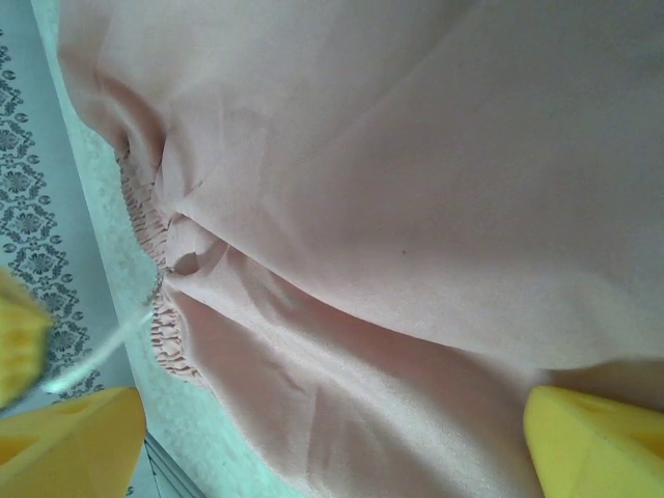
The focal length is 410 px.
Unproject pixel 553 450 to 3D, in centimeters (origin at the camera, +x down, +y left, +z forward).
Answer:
(4.1, -4.6, 8.3)

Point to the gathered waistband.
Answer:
(148, 221)

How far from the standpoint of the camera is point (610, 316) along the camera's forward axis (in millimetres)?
86

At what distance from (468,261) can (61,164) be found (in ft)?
2.233

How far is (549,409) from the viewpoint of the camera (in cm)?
8.4

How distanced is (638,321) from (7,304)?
0.194 metres

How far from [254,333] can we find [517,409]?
0.097 meters

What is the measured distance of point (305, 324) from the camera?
0.454 ft

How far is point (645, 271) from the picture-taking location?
8.1cm

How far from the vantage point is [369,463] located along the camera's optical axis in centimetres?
12.4

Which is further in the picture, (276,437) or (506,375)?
(276,437)

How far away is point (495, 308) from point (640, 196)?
38mm

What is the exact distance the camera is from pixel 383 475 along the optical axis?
0.396 feet

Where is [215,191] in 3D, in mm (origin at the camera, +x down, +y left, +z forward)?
(-25, 48, 166)

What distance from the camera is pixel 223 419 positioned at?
34.1cm

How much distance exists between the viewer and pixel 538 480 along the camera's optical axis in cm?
9.3

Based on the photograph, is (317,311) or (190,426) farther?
(190,426)

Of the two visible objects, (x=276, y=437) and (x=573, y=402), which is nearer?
(x=573, y=402)
